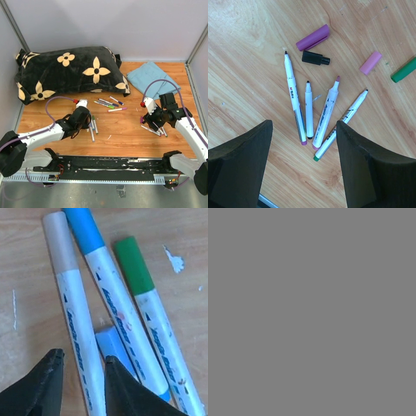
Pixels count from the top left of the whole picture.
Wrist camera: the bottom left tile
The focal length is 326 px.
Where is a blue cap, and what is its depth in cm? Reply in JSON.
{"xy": [81, 214], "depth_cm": 16.6}
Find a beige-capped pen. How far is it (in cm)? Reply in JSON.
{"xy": [83, 343], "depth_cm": 17.3}
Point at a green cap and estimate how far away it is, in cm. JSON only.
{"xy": [132, 264], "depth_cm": 17.3}
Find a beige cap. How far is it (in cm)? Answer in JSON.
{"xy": [56, 236], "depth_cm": 16.8}
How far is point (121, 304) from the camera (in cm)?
17.3
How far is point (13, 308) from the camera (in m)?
0.177
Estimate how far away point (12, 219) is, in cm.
17.3
